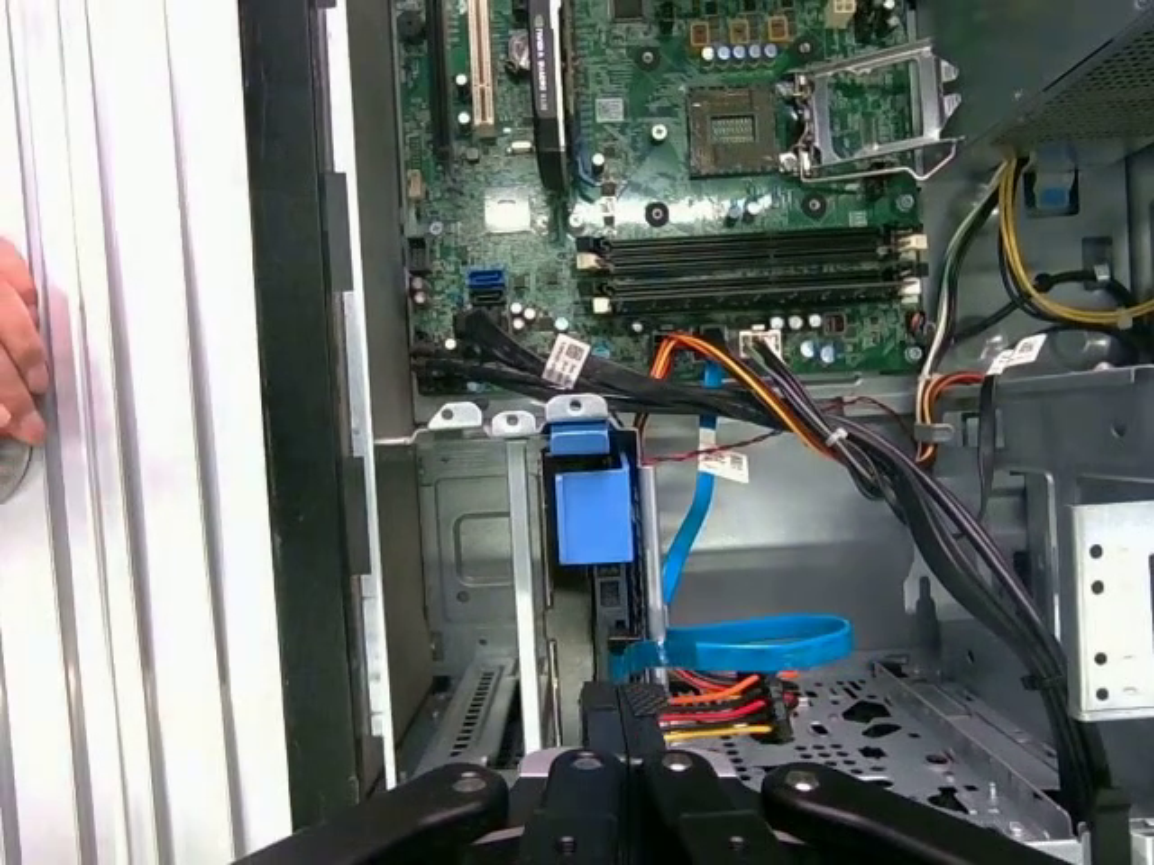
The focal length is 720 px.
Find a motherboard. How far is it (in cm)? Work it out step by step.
Location: (615, 188)
Opposite edges: (404, 187), (916, 187)
Size in the image = 916 − 404 = 512 px
Real size ≈ 24.5 cm
Distance from the camera = focal length × real size / size in the image = 720 × 24.5 / 512 = 34.5 cm
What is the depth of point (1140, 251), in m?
0.35
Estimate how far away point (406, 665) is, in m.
0.30
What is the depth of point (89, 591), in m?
0.37
